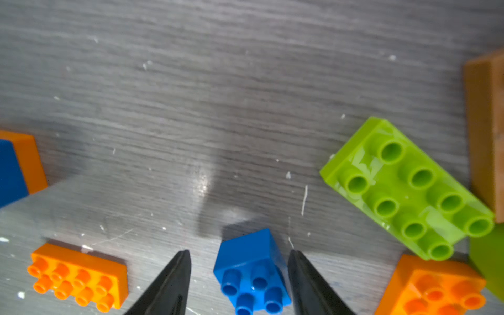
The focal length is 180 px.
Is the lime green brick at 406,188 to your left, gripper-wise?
No.
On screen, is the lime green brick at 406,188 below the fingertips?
No.
